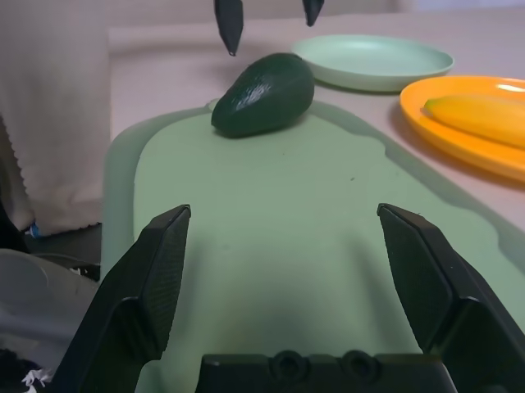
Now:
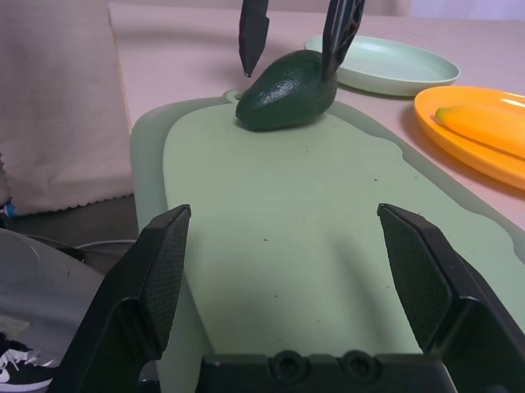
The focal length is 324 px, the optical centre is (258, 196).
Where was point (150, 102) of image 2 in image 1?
[133, 118]
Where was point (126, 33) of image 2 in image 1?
[120, 53]
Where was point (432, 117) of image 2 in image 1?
[421, 110]
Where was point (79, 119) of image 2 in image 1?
[93, 139]
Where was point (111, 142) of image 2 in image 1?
hidden
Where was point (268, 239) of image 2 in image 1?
[231, 246]
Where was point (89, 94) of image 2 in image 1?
[100, 115]
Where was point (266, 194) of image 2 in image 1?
[234, 200]
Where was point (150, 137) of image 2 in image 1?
[128, 151]
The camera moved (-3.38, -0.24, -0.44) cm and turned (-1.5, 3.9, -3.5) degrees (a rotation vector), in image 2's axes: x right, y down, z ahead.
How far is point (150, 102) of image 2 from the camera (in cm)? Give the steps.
Same point in image 1: (133, 118)
Lens distortion: small
With the camera's turn undone = (133, 118) rotated by (1.5, -3.9, 3.5) degrees = (111, 98)
Disparity in x = 111 - 150 = -39 px
Pixels from centre = 111 - 258 = -147 px
Depth = (focal length * move right - pixels from centre * move ahead) / disparity = (324 * (-3.38) - (-147) * (-0.44)) / (-39) = (-1095.12 - 64.68) / (-39) = -1159.8 / (-39) = 29.7 cm
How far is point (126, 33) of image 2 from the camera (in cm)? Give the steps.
Same point in image 1: (120, 53)
Lens distortion: small
With the camera's turn undone = (120, 53) rotated by (1.5, -3.9, 3.5) degrees = (101, 29)
Disparity in x = 101 - 126 = -25 px
Pixels from centre = 101 - 258 = -157 px
Depth = (focal length * move right - pixels from centre * move ahead) / disparity = (324 * (-3.38) - (-157) * (-0.44)) / (-25) = (-1095.12 - 69.08) / (-25) = -1164.2 / (-25) = 46.6 cm
